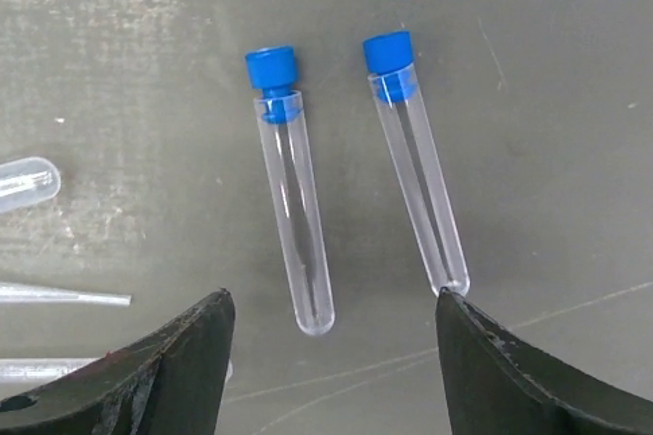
Which of the blue cap at (388,53) or the blue-capped tube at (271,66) would come nearer the other if slid rightward in the camera's view?

the blue-capped tube

Sweeping the gripper from the image's left edge toward its right edge, which object does it meet first, the blue-capped tube or the blue cap at (388,53)?

the blue-capped tube

